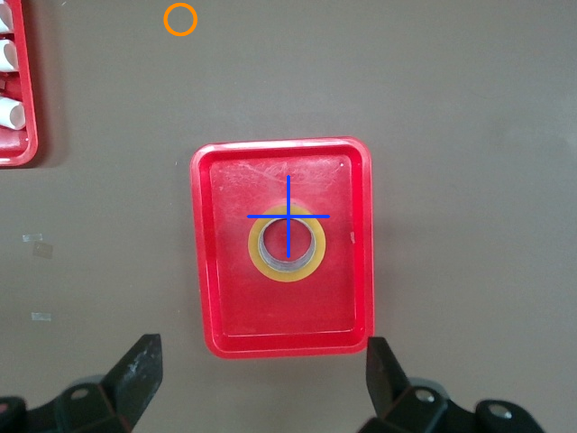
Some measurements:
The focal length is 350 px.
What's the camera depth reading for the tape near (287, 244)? 21.7 inches.
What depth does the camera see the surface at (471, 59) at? 20.3 inches.
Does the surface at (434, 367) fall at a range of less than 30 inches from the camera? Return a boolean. True
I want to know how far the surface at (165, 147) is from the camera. 21.1 inches.
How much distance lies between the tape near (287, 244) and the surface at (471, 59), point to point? 15.5 inches.
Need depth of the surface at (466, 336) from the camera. 22.5 inches.
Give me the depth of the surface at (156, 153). 21.1 inches.
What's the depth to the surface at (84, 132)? 21.0 inches.
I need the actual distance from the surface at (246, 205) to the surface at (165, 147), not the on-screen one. 6.0 inches.
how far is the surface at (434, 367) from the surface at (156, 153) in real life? 22.3 inches.
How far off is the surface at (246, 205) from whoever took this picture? 21.5 inches.
